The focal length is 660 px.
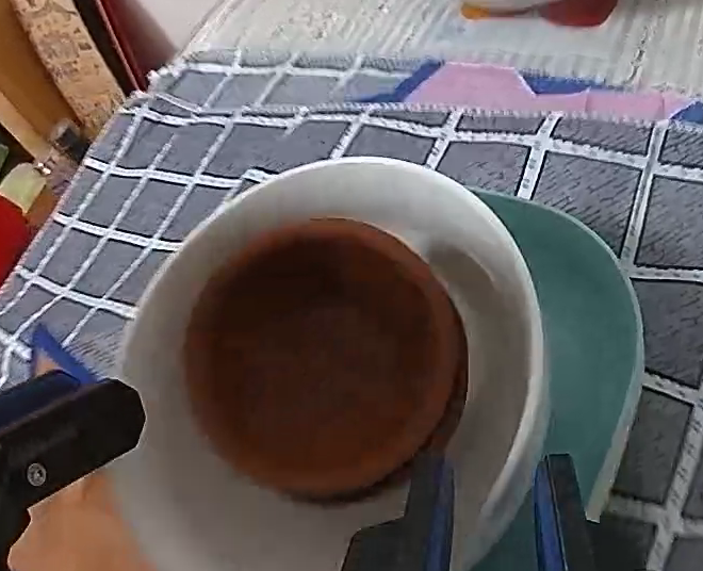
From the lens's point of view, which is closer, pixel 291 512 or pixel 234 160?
pixel 291 512

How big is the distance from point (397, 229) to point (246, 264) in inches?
1.67

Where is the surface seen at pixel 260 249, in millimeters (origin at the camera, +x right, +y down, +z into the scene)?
(-25, -10, 178)

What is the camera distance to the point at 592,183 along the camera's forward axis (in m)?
0.22

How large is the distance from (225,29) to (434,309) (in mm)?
317

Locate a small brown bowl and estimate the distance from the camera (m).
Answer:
(321, 348), 0.177 m

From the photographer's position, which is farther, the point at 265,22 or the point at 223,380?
the point at 265,22

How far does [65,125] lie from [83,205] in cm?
29.3

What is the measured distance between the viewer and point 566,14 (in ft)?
0.96

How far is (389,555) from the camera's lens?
91 millimetres

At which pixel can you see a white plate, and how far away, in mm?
(481, 265), 158 mm

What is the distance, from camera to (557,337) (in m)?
0.17

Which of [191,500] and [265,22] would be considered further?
[265,22]

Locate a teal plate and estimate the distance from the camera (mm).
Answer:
(586, 328), 165 mm

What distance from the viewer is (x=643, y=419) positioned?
0.577 feet

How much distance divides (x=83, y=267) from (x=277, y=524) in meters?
0.22

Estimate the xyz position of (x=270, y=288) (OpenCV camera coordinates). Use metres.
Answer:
(-0.023, 0.001, 0.180)

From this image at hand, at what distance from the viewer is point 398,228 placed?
17.8 cm

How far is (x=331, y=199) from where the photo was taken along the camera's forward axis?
18.5 centimetres

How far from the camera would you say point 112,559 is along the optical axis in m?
0.23
